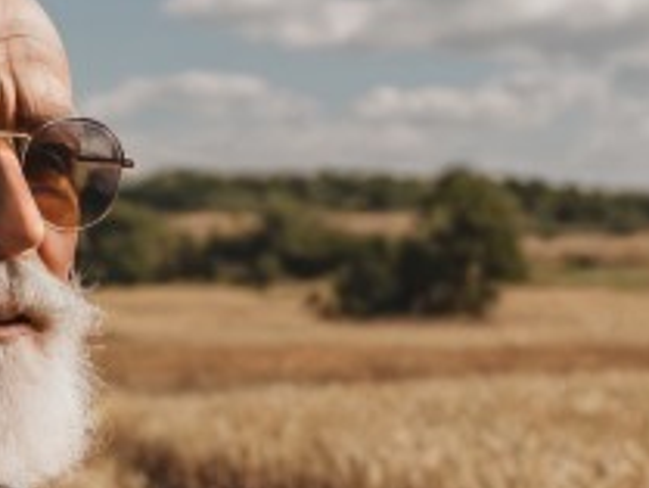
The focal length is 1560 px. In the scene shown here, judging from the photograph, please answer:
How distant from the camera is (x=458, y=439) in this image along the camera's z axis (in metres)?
9.51

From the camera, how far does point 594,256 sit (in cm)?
8018

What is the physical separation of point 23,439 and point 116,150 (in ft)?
1.60

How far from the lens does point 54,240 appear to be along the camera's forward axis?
1.99 metres

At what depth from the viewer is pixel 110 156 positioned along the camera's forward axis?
2.18 meters

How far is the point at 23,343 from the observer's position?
186cm

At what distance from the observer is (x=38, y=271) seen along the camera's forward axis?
187 centimetres

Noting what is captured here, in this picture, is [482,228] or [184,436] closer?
[184,436]

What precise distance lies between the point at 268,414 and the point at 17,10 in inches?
464

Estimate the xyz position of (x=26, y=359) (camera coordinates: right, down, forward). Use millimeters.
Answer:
(-363, 140, 1878)

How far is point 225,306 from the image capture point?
184ft

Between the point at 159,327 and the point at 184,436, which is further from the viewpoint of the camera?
the point at 159,327

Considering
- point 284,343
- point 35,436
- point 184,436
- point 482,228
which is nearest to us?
point 35,436

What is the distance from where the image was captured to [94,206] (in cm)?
225

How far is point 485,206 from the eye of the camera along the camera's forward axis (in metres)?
70.2

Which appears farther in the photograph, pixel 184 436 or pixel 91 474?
pixel 184 436

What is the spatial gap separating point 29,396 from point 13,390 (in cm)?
3

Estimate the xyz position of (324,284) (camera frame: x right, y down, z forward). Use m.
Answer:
(-0.03, 1.85, 71.31)

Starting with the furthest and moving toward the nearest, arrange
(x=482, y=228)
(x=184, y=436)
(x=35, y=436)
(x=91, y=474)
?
(x=482, y=228)
(x=184, y=436)
(x=91, y=474)
(x=35, y=436)

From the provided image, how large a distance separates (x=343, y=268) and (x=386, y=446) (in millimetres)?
58320

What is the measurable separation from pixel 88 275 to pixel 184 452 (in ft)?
31.9

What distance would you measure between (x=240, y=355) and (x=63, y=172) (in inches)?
1403

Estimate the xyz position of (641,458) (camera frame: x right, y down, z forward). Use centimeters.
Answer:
(142, 97, 716)
